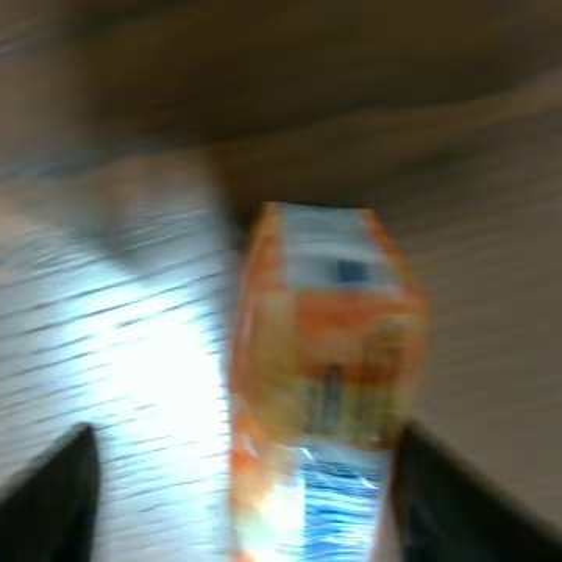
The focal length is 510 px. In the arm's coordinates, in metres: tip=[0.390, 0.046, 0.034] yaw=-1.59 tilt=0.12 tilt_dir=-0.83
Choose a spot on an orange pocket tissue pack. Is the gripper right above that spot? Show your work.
Orange pocket tissue pack: pixel (333, 313)
Where the gripper would land: (218, 354)
Offset right in the picture: about 0.016 m
Offset up in the picture: about 0.032 m
Picture right, in the arm's axes = (cos(yaw), sin(yaw)) = (cos(-1.59), sin(-1.59)) = (-0.019, -1.000)
Picture up, in the arm's axes = (-sin(yaw), cos(yaw)) = (1.000, -0.019)
Move = offset right * picture right + offset up * picture up = 0.016 * (-0.019, -1.000) + 0.032 * (1.000, -0.019) = (0.032, -0.017) m
New position = tip + move = (0.390, 0.046) + (0.032, -0.017) = (0.422, 0.029) m
Length of the move = sqrt(0.032^2 + (-0.017)^2) = 0.036 m
Lined up (within 0.02 m)? 0.036 >= 0.02, so no
